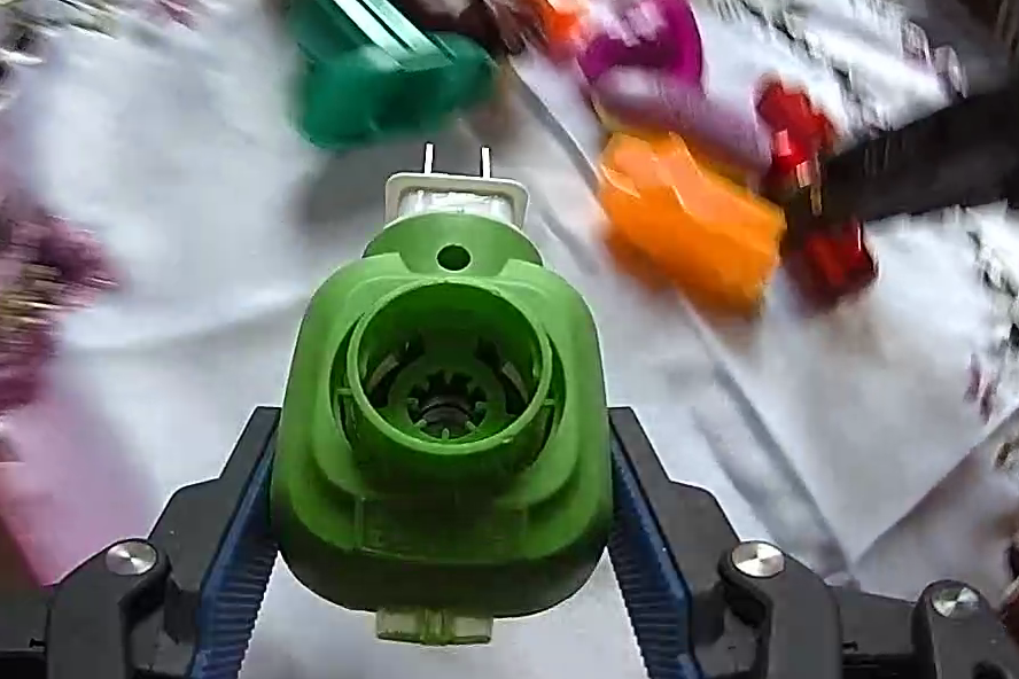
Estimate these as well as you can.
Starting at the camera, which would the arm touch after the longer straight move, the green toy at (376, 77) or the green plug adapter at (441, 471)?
The green toy.
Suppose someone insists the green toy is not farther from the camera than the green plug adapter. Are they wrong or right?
Wrong.
